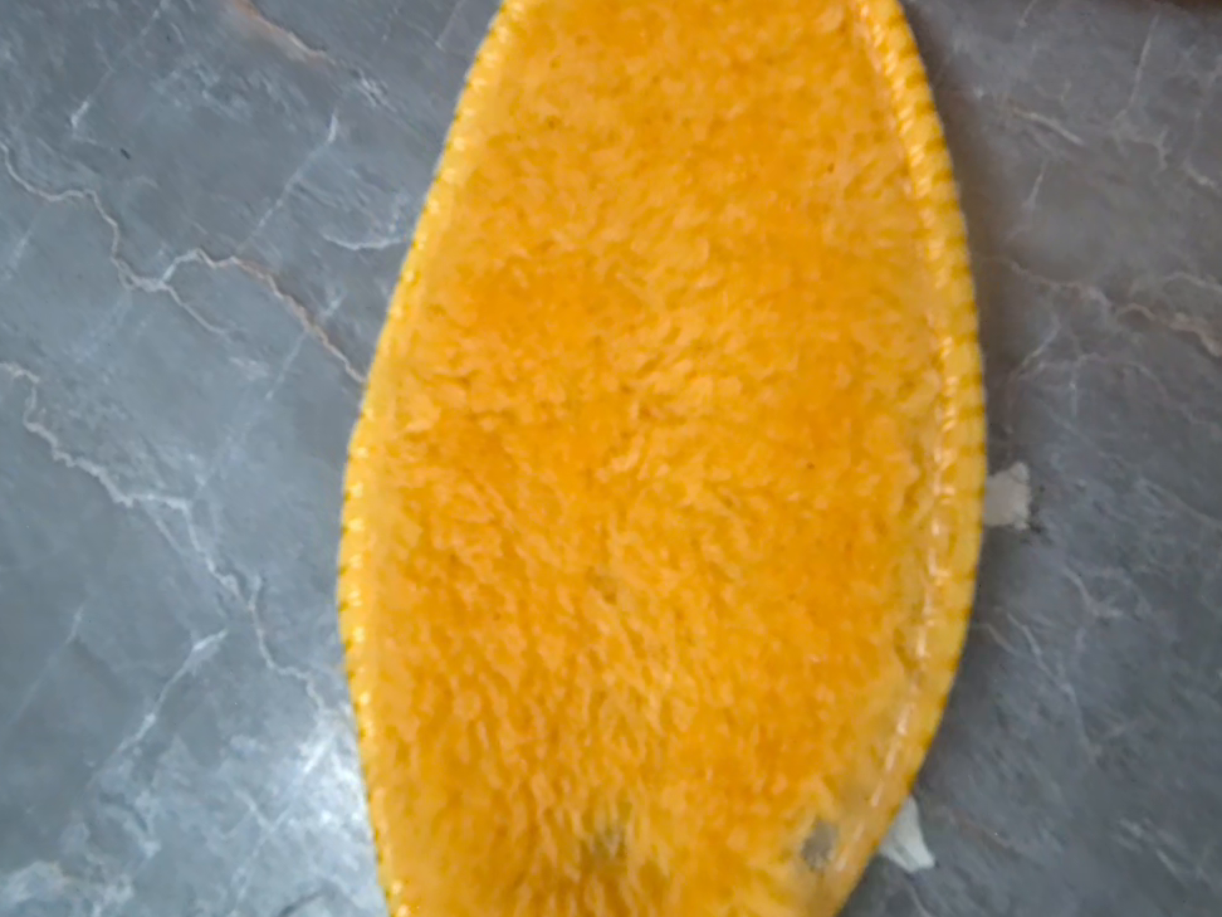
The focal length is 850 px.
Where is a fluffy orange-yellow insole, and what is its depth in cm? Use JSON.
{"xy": [670, 449], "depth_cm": 11.1}
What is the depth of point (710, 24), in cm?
11.9
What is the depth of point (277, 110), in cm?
13.3
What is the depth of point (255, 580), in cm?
11.8
